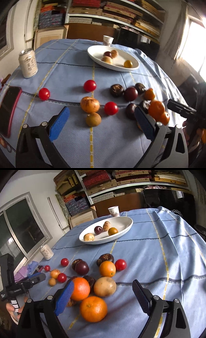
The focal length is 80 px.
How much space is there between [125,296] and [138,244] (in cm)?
16.6

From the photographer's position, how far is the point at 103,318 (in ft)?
0.355

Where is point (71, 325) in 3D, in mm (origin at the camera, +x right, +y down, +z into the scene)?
(-63, 139, 104)

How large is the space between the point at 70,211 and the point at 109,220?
1540 millimetres

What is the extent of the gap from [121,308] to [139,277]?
74 mm

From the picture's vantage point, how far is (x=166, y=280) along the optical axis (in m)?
0.113

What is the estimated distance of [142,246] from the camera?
22.5 cm

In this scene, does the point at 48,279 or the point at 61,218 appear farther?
the point at 61,218

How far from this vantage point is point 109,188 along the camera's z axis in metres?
1.013

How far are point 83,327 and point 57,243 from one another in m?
0.598

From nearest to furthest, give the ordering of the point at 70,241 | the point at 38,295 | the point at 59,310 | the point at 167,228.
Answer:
the point at 59,310
the point at 38,295
the point at 167,228
the point at 70,241

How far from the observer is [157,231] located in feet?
0.837

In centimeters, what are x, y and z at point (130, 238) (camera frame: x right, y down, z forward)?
(9.7, -5.6, 27.7)

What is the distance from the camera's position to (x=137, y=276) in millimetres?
158

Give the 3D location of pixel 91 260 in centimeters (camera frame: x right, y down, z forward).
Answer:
(-3.5, 2.0, 25.7)

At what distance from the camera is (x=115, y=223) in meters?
0.417

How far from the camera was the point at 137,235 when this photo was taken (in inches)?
10.83

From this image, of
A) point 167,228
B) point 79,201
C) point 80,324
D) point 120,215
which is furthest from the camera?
point 79,201

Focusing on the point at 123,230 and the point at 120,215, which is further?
the point at 120,215

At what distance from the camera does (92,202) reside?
128.4 centimetres

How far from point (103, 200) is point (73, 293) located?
1.444 metres

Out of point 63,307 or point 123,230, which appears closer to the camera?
point 63,307

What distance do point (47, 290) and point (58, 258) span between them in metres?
0.196
